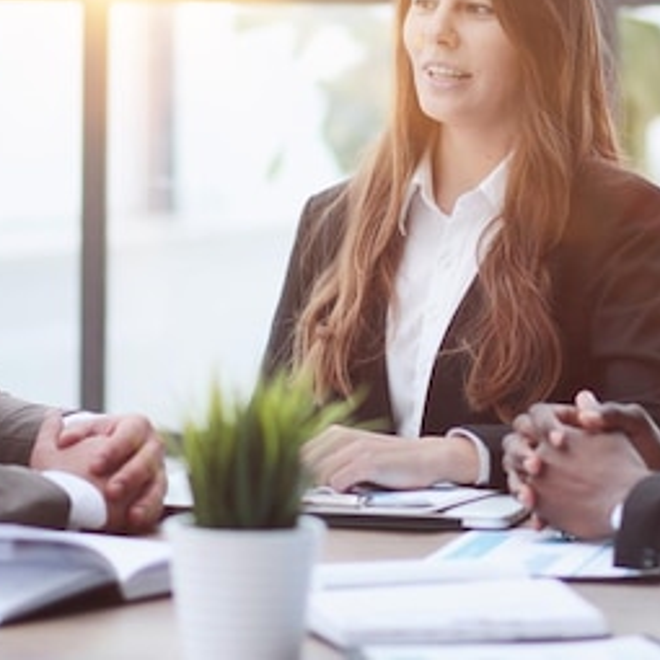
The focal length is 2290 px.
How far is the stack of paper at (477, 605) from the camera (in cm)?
190.5
